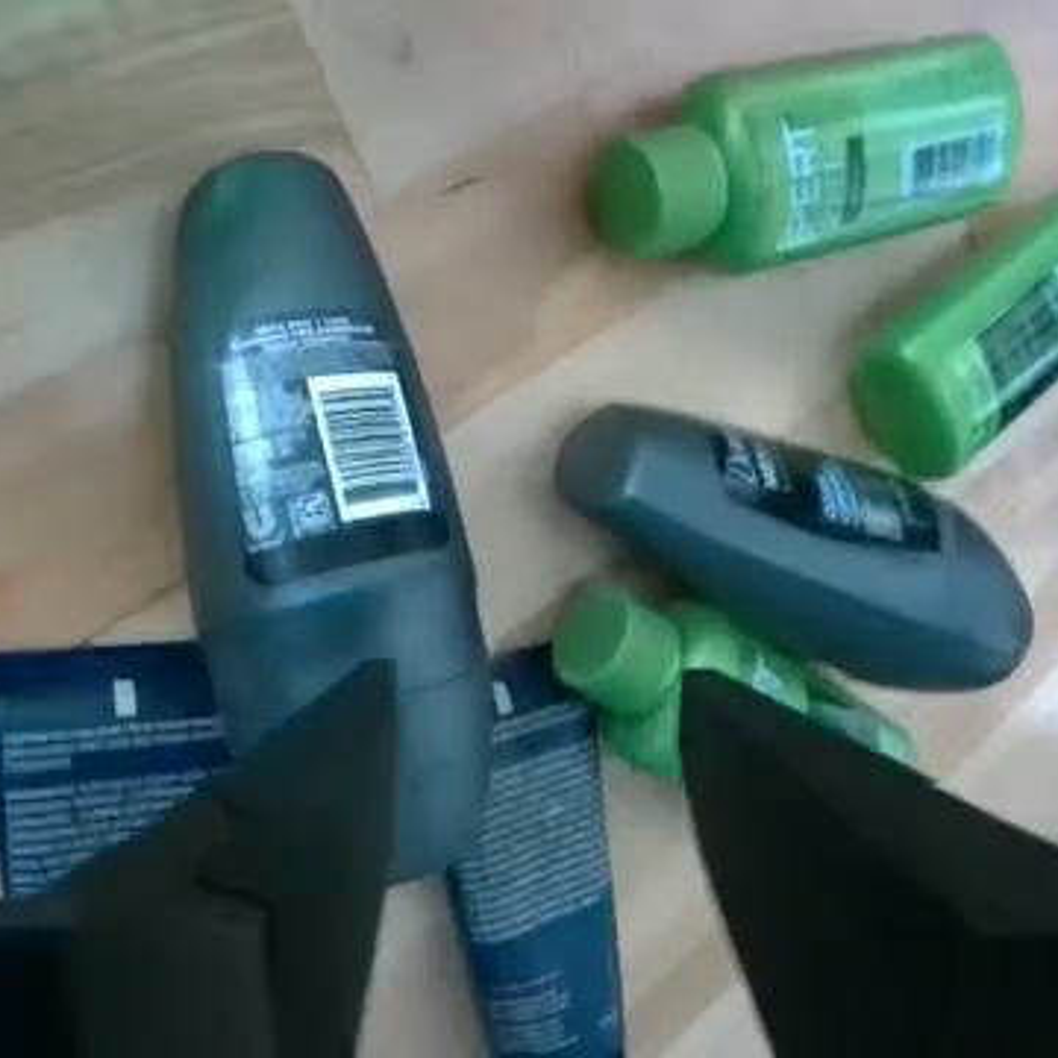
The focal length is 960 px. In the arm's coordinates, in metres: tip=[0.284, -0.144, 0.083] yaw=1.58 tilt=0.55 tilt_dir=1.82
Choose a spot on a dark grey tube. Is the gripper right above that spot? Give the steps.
Dark grey tube: pixel (315, 504)
Where the gripper would land: (400, 621)
Offset right in the picture ≈ -0.010 m
Offset up in the picture ≈ 0.018 m
Picture right, in the arm's axes = (cos(yaw), sin(yaw)) = (cos(1.58), sin(1.58)) = (-0.009, 1.000)
Picture up, in the arm's axes = (-sin(yaw), cos(yaw)) = (-1.000, -0.009)
Move = offset right × picture right + offset up × picture up = -0.010 × (-0.009, 1.000) + 0.018 × (-1.000, -0.009) = (-0.018, -0.010) m
Goal = tip + move = (0.284, -0.144) + (-0.018, -0.010) = (0.266, -0.154) m
Length of the move = √((-0.018)² + (-0.010)²) = 0.021 m
Lined up (within 0.02 m)? 0.021 ≥ 0.02, so no
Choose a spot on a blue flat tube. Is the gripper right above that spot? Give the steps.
Blue flat tube: pixel (95, 771)
Where the gripper would land: (400, 621)
Offset right in the picture ≈ -0.039 m
Offset up in the picture ≈ -0.028 m
Picture right, in the arm's axes = (cos(yaw), sin(yaw)) = (cos(1.58), sin(1.58)) = (-0.009, 1.000)
Picture up, in the arm's axes = (-sin(yaw), cos(yaw)) = (-1.000, -0.009)
Move = offset right × picture right + offset up × picture up = -0.039 × (-0.009, 1.000) + (-0.028) × (-1.000, -0.009) = (0.028, -0.039) m
Goal = tip + move = (0.284, -0.144) + (0.028, -0.039) = (0.312, -0.183) m
Length of the move = √(0.028² + (-0.039)²) = 0.048 m
Lined up (within 0.02 m)? 0.048 ≥ 0.02, so no
